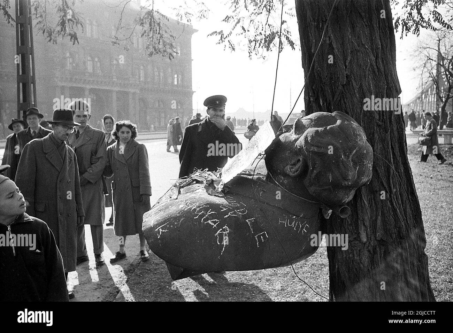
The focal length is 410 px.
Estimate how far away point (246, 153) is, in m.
2.225
